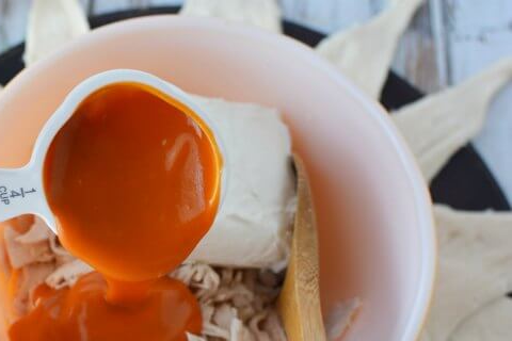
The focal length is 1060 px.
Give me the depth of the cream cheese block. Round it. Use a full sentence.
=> The cream cheese block is at a depth of 43 centimeters.
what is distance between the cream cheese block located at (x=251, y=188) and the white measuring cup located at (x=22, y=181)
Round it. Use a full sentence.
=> In the real scene, the cream cheese block located at (x=251, y=188) and the white measuring cup located at (x=22, y=181) are separated by 12 centimeters, point to point.
